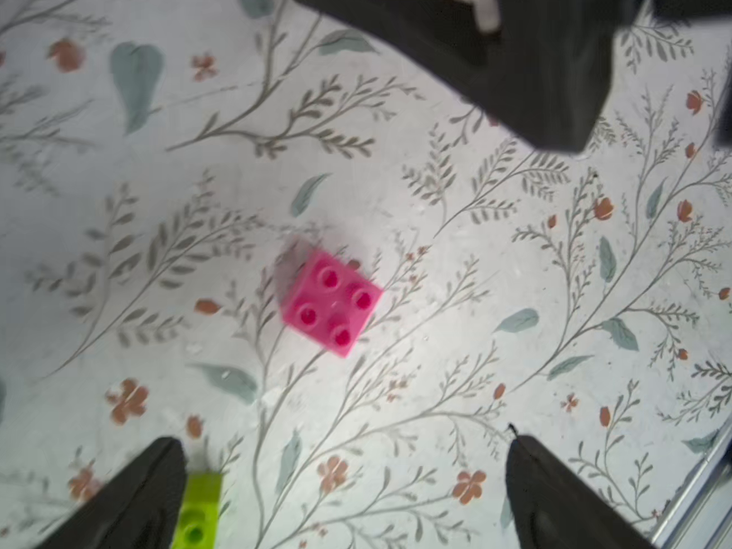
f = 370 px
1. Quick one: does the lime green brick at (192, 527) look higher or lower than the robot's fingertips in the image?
Lower
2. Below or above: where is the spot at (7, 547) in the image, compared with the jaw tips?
Below
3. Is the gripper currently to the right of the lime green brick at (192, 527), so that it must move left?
Yes
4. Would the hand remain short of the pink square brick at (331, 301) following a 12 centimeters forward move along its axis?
No
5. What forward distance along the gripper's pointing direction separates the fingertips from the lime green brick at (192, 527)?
1.9 centimeters
